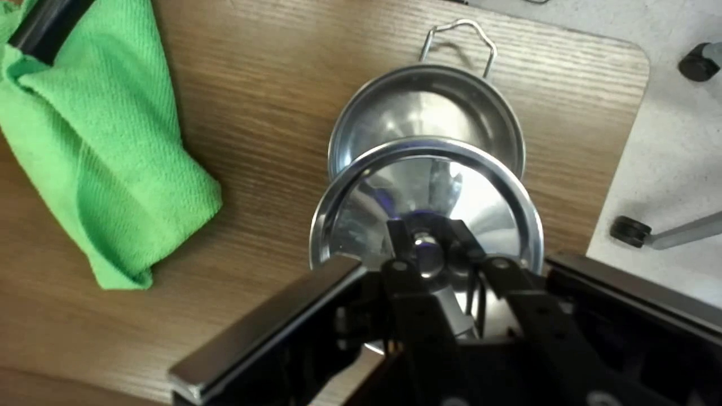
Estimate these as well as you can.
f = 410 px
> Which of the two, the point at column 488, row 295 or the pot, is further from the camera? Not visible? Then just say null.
Looks like the pot.
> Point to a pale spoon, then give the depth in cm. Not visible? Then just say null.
null
